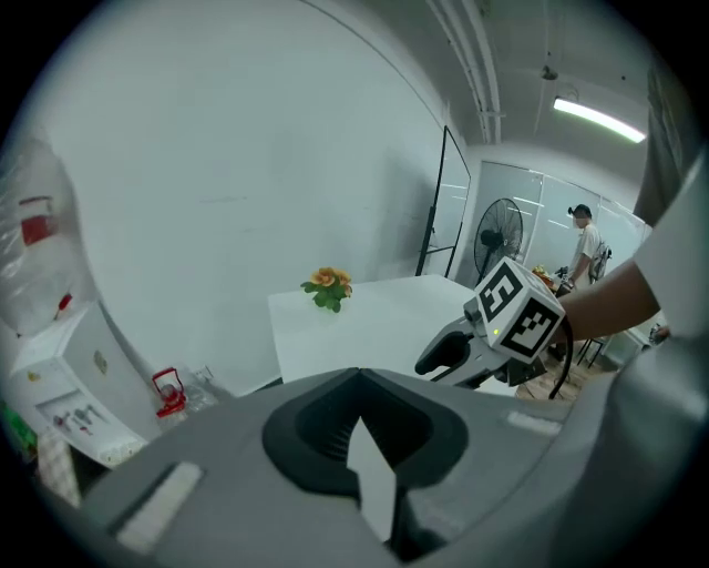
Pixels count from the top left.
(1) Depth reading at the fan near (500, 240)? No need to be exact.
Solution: 128 cm
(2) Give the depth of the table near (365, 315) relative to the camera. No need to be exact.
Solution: 48 cm
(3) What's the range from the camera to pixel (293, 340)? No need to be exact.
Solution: 35 cm
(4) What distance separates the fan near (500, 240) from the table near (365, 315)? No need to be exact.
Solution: 165 cm
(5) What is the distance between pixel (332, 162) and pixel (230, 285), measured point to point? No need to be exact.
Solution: 70 cm
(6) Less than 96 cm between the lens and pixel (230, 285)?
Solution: yes
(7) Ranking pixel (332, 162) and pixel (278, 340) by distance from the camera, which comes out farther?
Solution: pixel (332, 162)
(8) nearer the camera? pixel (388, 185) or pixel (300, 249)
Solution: pixel (300, 249)
